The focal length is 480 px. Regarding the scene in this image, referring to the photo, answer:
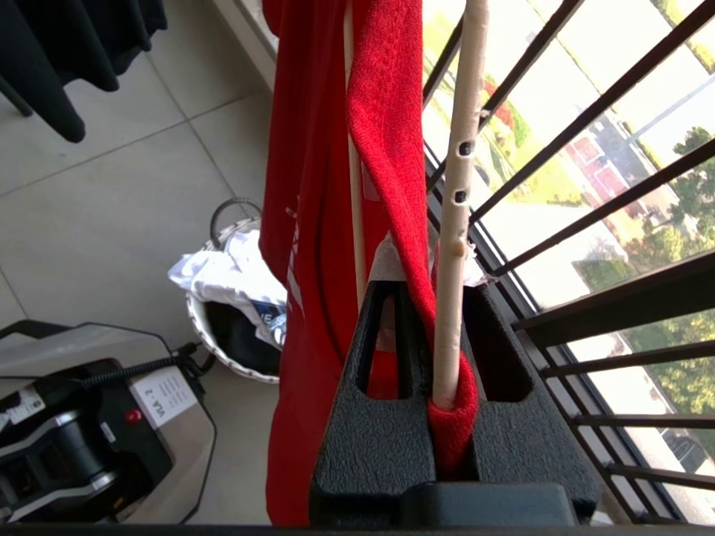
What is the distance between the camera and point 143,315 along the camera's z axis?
4.260 feet

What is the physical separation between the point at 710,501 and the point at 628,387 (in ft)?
0.786

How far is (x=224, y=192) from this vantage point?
4.676 feet

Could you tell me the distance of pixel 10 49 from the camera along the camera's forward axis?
0.673 meters

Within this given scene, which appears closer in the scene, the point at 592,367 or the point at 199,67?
the point at 592,367

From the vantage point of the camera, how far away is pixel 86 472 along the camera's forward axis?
0.992 m

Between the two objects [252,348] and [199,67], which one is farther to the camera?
[199,67]

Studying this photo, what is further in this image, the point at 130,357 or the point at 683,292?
the point at 130,357

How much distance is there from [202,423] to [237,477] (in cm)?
26.8

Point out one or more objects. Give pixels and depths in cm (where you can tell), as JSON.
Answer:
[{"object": "laundry basket", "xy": [216, 328], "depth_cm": 103.4}, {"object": "hanger", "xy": [458, 187]}]

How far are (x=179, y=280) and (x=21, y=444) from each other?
414mm

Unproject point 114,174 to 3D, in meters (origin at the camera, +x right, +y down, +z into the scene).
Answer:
(-0.682, -0.262, 1.388)

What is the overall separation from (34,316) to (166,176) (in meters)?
0.493

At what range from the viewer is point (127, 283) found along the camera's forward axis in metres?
1.317

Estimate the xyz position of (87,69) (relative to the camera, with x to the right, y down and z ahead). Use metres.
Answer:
(-0.455, -0.335, 0.835)

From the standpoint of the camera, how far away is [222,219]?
1.038 m

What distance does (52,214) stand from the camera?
1335mm

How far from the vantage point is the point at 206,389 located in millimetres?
1249
